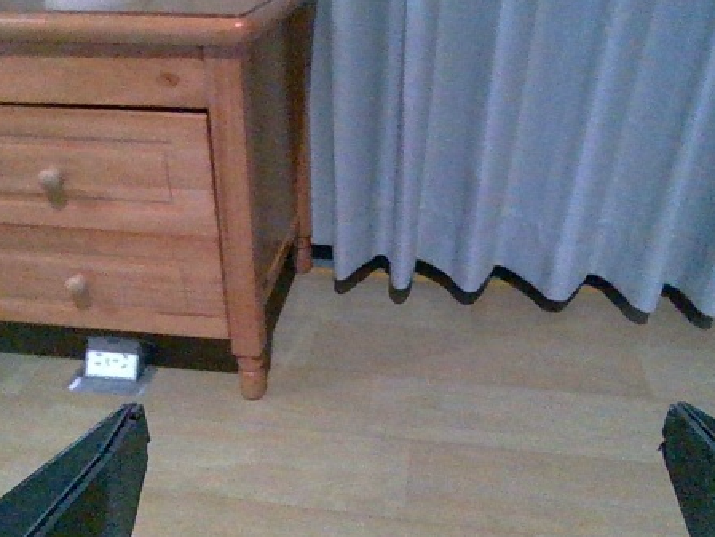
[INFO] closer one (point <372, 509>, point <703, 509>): point <703, 509>
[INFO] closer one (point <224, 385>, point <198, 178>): point <198, 178>
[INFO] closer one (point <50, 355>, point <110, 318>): point <110, 318>
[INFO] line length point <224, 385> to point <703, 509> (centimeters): 87.7
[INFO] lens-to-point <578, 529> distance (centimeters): 71.8
